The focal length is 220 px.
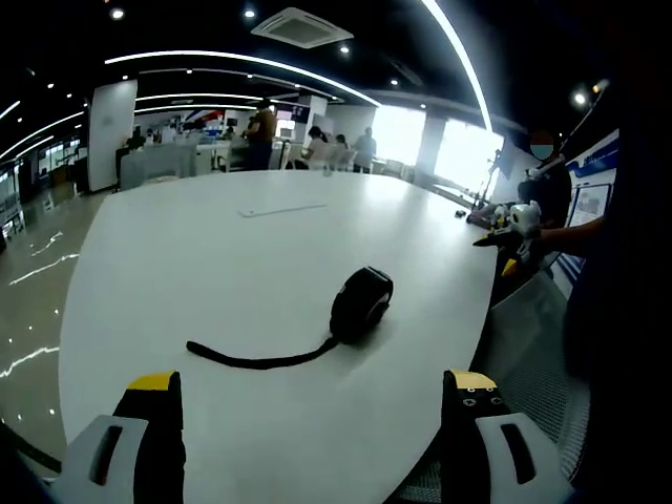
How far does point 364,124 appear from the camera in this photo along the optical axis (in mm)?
5404

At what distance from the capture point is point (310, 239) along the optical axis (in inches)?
19.59

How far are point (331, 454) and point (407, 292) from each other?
0.311 meters

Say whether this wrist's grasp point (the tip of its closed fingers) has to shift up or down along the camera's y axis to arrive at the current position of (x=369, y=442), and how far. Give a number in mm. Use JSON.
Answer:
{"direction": "down", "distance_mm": 114}

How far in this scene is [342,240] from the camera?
525 millimetres

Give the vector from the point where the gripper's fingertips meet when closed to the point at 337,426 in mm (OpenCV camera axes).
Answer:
(10, 99, 61)

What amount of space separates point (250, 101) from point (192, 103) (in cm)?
168.1

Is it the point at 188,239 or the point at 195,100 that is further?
the point at 195,100

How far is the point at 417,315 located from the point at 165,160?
1307 millimetres

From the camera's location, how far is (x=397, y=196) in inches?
46.72

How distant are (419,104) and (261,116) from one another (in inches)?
163.88

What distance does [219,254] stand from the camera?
0.386 m

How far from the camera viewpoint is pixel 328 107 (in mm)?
5883

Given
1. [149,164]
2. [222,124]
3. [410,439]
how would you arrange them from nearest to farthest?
[410,439] → [149,164] → [222,124]

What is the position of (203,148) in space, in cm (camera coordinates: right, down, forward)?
(-181.7, -177.5, 265.6)

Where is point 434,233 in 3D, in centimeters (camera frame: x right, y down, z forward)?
(40.8, -12.1, 74.6)

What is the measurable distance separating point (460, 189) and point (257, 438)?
5.618 meters

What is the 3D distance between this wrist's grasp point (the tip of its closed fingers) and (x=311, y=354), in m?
0.139

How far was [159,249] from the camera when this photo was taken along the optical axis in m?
0.358

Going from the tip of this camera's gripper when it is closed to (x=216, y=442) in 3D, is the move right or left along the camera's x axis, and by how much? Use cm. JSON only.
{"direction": "left", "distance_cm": 10.1}

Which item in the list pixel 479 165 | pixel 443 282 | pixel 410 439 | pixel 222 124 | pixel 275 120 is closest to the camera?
pixel 410 439

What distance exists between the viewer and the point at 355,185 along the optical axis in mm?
1196

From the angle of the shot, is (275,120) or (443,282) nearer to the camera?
(443,282)

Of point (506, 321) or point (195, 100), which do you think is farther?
point (195, 100)

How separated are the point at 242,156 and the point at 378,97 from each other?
14.482 feet

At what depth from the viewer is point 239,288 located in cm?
32.1

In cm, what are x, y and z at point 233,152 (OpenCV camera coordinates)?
(-149.6, -188.5, 313.6)
